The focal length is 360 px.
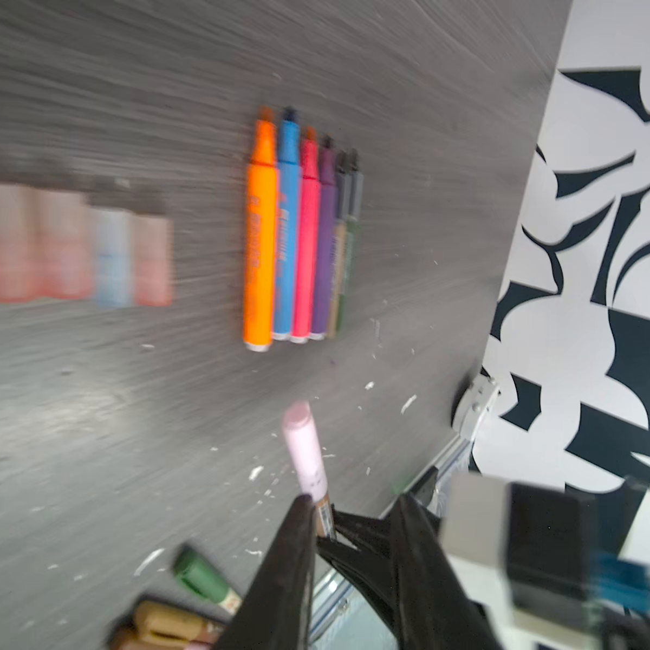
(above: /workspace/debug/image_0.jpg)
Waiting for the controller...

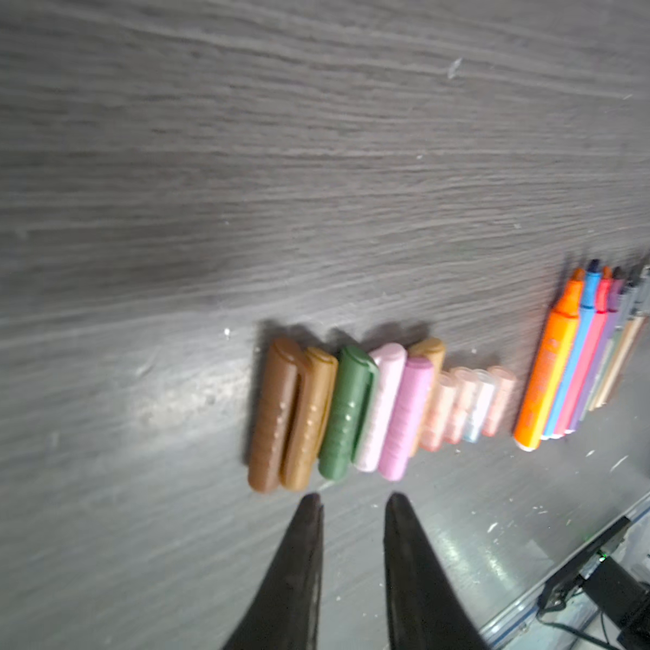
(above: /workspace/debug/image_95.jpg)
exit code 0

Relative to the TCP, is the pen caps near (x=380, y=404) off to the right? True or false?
true
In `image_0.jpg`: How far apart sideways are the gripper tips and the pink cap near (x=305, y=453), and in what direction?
17 mm to the left
